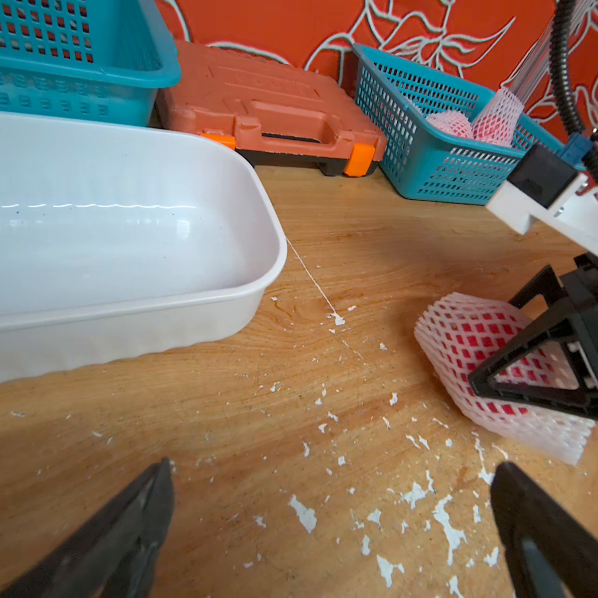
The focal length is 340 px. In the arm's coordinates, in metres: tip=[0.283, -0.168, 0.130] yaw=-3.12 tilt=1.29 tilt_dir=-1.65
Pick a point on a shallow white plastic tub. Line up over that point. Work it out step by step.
Shallow white plastic tub: pixel (54, 243)
Going straight down, the gripper lands at: (261, 558)
Error right in the picture ≈ -0.175 m
Error up in the picture ≈ 0.162 m
Picture right, in the arm's axes = (cos(yaw), sin(yaw)) = (cos(-3.12), sin(-3.12)) = (-1.000, -0.022)
Picture up, in the arm's axes = (-sin(yaw), cos(yaw)) = (0.022, -1.000)
Move = error right * picture right + error up * picture up = -0.175 * (-1.000, -0.022) + 0.162 * (0.022, -1.000) = (0.179, -0.158) m
Goal = tip + move = (0.283, -0.168) + (0.179, -0.158) = (0.462, -0.326) m
Distance to move = sqrt(0.179^2 + (-0.158)^2) = 0.239 m
Already lined up (within 0.02 m)? 0.239 >= 0.02, so no
